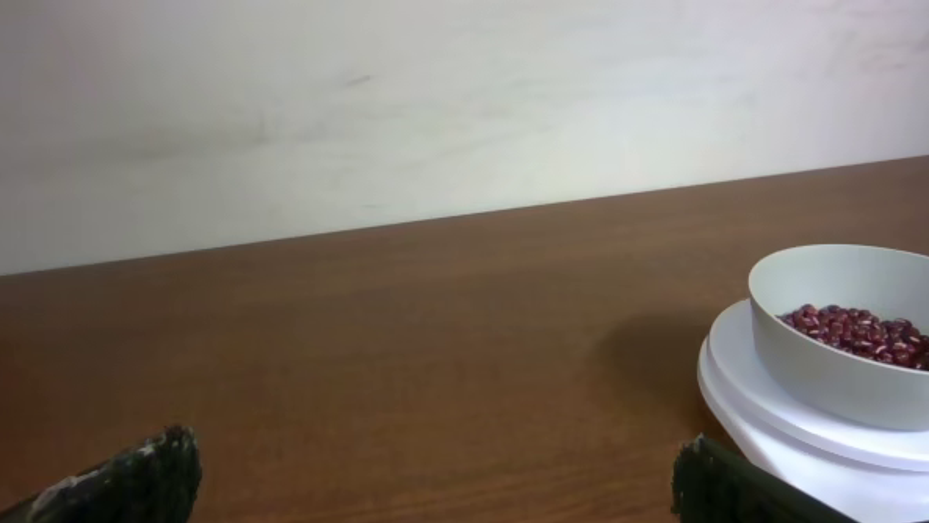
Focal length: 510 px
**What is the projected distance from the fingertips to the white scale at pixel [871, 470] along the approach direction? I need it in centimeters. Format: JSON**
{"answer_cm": 10.7}

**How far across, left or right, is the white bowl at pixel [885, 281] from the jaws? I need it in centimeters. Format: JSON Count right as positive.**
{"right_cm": 26.1}

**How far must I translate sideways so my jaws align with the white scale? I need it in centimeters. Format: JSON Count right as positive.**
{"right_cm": 20.5}

